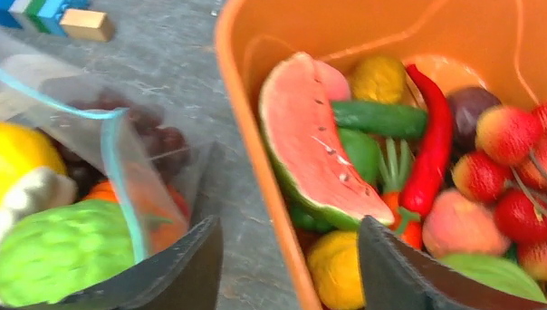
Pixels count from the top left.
(1) Give the 3D distance separating the red pepper at (432,141) and the watermelon slice at (311,150). No need to be exact.
Solution: approx 0.10 m
(2) What's the range from the camera to the spot at pixel (369,267)? No need to be exact.
Solution: The camera is 0.12 m from the spot at pixel (369,267).
(3) From the camera, how far is the red pepper at (432,141)? No need to be exact.
Solution: Depth: 0.31 m.
(4) At what distance from the camera does the watermelon slice at (311,150) appear? No need to be exact.
Solution: Estimated at 0.29 m.
(5) Is the spot at pixel (333,269) nearer to the camera than the spot at pixel (304,43), or the other way round?
Solution: The spot at pixel (333,269), by the look of it.
